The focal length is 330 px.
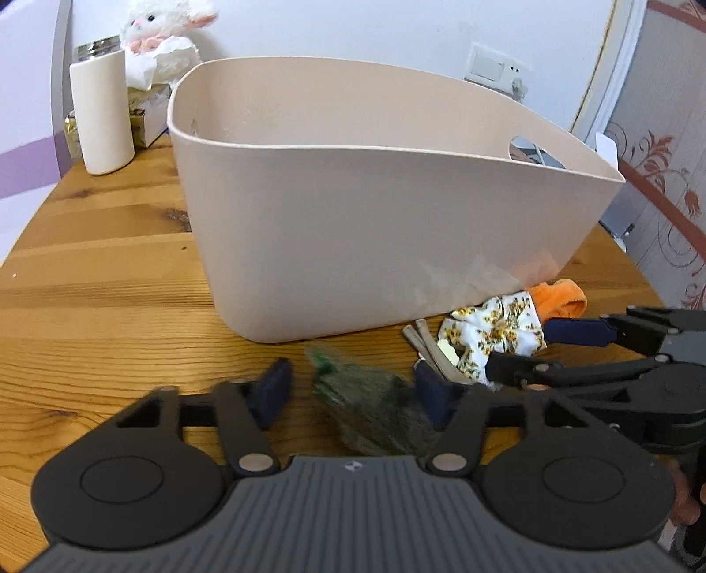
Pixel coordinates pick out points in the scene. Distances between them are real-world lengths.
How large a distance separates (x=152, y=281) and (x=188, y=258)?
0.03 meters

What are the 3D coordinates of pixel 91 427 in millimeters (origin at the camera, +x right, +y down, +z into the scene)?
(-136, 73, 117)

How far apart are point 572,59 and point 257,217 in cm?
90.1

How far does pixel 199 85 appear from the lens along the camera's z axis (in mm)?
179

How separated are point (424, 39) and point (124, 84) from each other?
52.6 centimetres

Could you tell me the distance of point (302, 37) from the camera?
0.45m

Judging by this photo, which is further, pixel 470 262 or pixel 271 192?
pixel 470 262

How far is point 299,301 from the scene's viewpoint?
14.3 cm

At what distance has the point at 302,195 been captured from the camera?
9.8 centimetres

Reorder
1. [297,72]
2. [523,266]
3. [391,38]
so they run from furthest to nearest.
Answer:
[391,38]
[297,72]
[523,266]

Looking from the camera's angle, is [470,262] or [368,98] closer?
[470,262]

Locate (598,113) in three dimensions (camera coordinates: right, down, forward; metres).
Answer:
(0.679, -0.480, 0.623)

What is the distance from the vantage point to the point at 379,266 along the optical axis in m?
0.14

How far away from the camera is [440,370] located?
0.18m

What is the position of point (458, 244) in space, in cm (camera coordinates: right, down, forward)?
(4.7, -1.9, 14.3)

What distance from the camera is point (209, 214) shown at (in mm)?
103

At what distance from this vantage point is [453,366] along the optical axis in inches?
6.89

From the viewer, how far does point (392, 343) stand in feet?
0.62

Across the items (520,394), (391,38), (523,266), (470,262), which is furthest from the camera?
(391,38)

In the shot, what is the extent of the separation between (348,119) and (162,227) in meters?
0.19

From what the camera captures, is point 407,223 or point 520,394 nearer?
point 520,394

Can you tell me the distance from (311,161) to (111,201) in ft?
0.89

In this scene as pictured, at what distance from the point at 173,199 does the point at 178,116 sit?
16.3 cm
